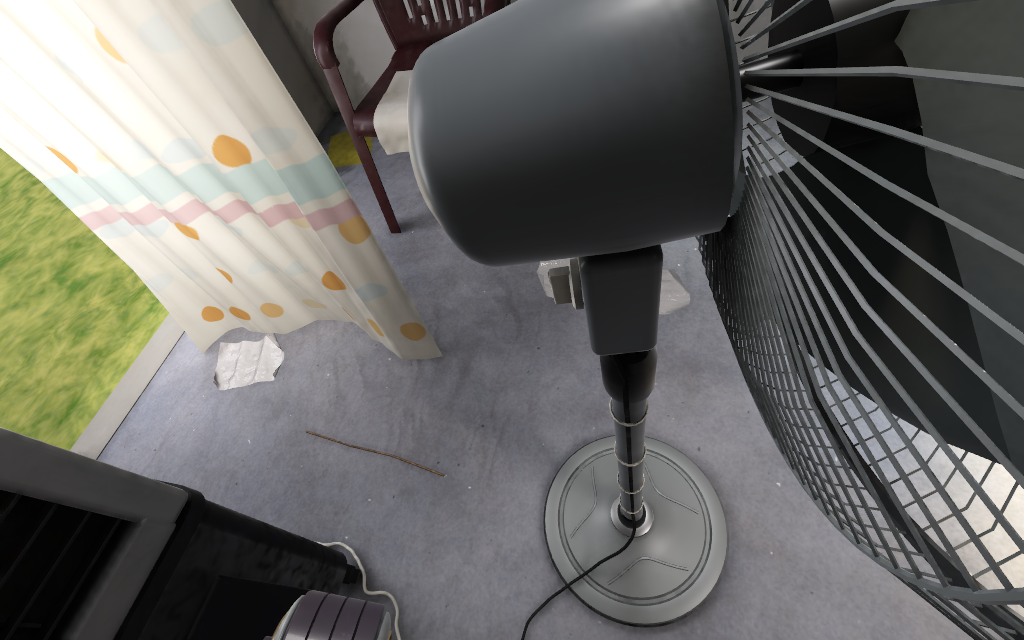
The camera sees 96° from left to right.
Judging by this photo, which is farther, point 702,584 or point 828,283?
point 702,584

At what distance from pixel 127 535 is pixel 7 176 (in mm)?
3587

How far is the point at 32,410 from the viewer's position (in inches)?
63.10

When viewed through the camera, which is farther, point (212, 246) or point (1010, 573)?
point (212, 246)

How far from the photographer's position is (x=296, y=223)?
1.07 meters

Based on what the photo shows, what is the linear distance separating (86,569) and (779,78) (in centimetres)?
78.0

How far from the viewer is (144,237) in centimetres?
123.3

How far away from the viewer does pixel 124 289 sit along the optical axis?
1.89 m

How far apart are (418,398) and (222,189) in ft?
2.28

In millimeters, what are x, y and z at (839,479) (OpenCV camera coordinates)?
(126, 61, 178)

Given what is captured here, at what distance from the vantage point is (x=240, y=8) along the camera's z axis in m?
1.82

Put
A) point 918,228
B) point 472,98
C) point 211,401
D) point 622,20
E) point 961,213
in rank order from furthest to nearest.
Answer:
point 211,401 → point 918,228 → point 472,98 → point 622,20 → point 961,213

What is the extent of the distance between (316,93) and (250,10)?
420mm

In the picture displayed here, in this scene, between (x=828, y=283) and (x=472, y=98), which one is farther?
(x=472, y=98)

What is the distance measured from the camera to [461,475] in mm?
1149

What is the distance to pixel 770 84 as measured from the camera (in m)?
0.21

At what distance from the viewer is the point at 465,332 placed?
1.40 metres

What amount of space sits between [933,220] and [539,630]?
99.5 cm

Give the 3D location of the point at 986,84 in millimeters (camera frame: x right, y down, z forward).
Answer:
(76, -38, 74)

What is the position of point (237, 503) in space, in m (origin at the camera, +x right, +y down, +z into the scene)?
(-0.733, 0.490, 1.237)

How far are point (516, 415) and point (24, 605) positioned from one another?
89.5 centimetres

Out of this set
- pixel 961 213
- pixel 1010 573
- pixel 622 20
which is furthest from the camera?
pixel 1010 573

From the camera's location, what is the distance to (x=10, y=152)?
1.05 meters
